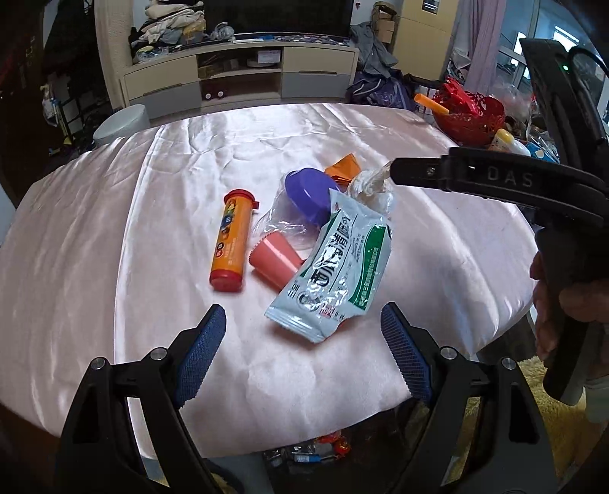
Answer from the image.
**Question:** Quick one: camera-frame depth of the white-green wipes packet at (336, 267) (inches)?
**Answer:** 6.3 in

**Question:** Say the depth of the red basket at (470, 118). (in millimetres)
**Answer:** 371 mm

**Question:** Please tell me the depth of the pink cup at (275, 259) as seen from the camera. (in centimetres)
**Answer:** 18.1 cm

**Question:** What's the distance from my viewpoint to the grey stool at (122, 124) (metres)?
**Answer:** 0.754 m

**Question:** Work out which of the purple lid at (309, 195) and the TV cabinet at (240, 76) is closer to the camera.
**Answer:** the purple lid

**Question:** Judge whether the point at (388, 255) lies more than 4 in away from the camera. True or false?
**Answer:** true

